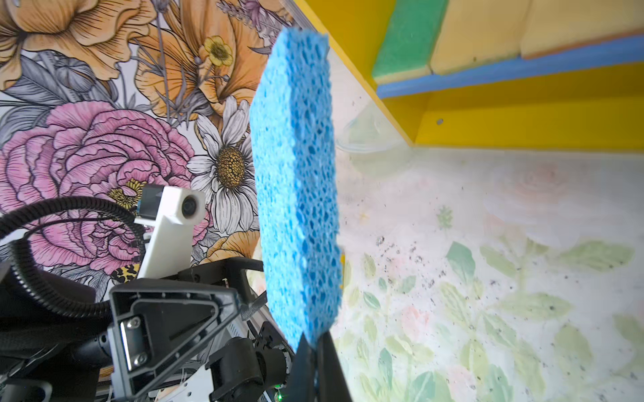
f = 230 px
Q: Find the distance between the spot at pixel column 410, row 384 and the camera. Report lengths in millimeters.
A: 307 mm.
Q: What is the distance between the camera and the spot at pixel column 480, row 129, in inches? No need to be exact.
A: 12 in.
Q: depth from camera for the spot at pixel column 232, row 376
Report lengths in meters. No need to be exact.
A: 0.34 m.
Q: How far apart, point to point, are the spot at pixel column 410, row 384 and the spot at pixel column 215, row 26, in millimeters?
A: 743 mm.
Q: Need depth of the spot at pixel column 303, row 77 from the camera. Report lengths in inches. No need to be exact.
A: 3 in.
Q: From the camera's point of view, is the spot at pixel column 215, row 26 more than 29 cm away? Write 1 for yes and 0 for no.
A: 1
